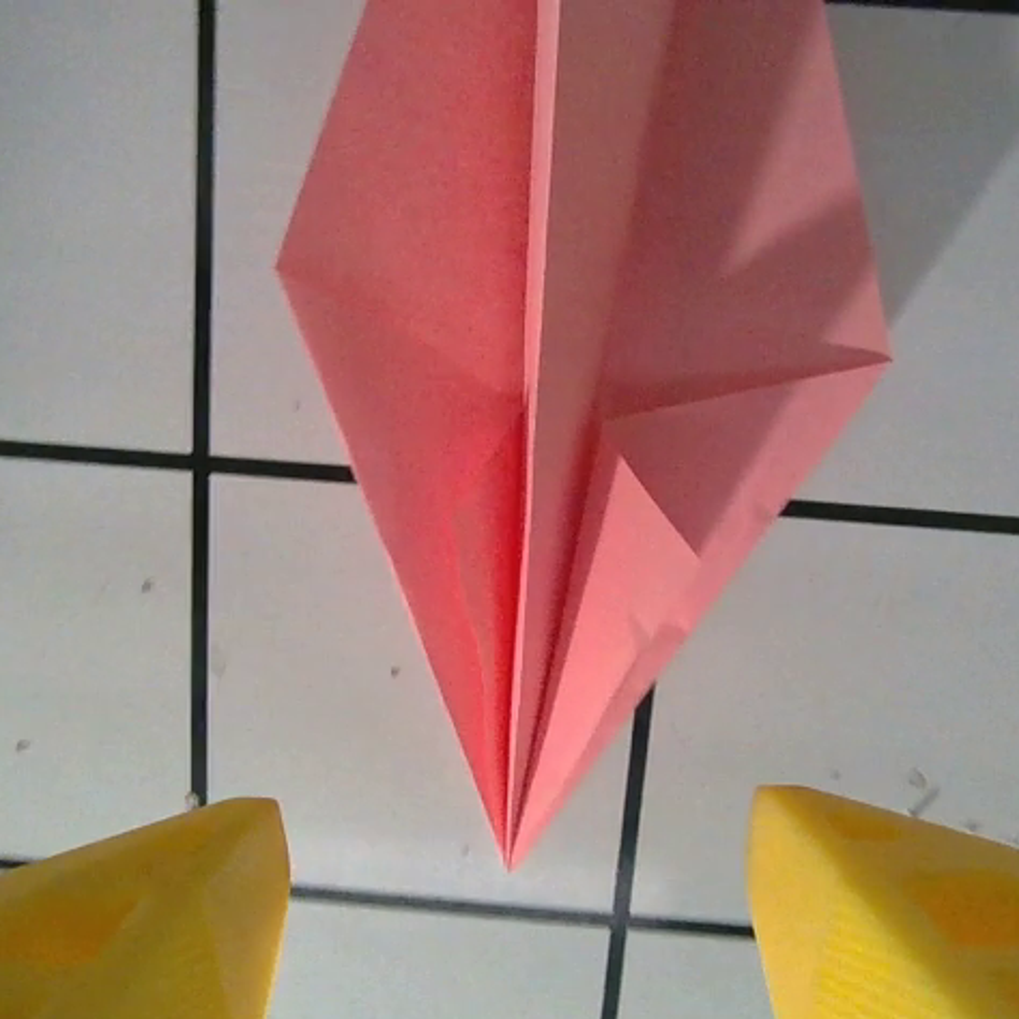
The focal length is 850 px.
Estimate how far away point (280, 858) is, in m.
0.092
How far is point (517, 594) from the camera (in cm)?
16.5
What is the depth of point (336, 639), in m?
0.188
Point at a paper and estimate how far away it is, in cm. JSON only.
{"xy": [673, 355], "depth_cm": 16.5}
